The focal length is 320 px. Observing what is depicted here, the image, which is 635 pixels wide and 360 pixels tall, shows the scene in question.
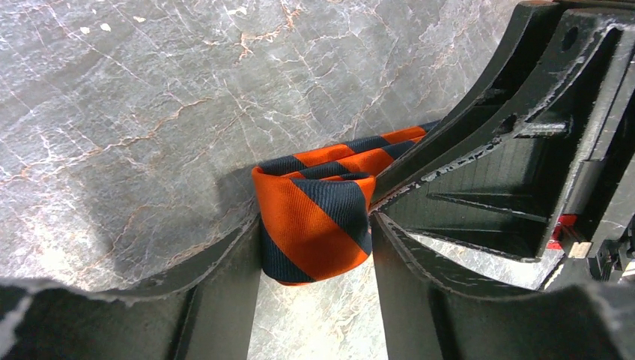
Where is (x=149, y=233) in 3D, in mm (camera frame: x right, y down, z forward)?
(-73, 22, 135)

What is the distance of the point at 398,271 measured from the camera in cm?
9.4

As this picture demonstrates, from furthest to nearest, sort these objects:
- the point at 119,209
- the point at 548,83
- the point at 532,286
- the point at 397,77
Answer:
the point at 532,286
the point at 397,77
the point at 119,209
the point at 548,83

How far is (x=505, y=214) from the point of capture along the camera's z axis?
5.78 inches

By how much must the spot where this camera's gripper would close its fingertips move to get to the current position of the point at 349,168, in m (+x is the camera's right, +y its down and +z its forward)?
(0.016, -0.025, 0.020)

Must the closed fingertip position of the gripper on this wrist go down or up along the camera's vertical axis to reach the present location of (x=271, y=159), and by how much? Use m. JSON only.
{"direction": "up", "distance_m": 0.030}

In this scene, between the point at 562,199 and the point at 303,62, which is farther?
the point at 303,62

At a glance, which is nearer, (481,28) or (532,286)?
(481,28)

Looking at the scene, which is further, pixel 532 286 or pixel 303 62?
pixel 532 286

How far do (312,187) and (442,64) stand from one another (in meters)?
0.168

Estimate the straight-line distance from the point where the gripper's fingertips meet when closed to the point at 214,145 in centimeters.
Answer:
5.9

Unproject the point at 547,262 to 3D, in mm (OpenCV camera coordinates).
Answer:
(217, 79, 310)

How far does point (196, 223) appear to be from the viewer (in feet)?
0.477

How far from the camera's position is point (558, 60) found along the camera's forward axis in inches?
4.27

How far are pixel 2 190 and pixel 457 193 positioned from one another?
177 millimetres

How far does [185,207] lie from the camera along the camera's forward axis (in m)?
0.143

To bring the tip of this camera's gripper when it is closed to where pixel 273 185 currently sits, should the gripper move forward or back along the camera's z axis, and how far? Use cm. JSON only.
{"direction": "back", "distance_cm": 2.0}

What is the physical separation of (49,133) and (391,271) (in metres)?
0.133

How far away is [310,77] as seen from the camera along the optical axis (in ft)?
0.582

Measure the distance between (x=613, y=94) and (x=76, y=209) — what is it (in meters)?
0.194

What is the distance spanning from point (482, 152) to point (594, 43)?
0.047 meters

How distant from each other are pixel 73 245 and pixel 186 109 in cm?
7.0

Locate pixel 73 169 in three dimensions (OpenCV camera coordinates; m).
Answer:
(-0.095, -0.004, 0.122)

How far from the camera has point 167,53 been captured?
14.0 cm

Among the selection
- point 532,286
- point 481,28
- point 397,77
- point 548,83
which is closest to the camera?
point 548,83

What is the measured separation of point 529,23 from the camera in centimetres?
13.9

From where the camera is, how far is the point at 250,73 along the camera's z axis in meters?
0.160
